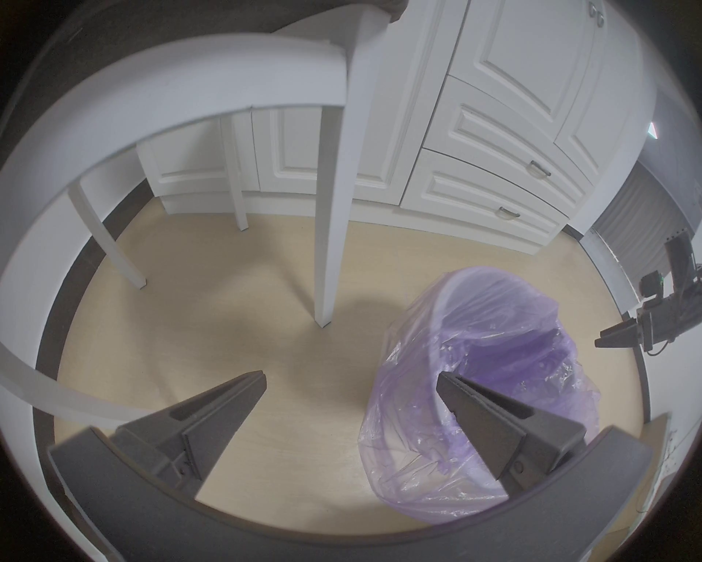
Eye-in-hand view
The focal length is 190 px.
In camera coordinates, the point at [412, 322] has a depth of 16.0 cm.
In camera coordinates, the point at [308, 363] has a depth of 32.7 cm.
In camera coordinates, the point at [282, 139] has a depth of 36.2 cm.
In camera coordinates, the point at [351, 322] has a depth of 39.0 cm.
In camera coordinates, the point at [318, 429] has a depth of 26.3 cm.
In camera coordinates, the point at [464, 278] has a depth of 17.4 cm.
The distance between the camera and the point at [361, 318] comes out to 39.8 cm.
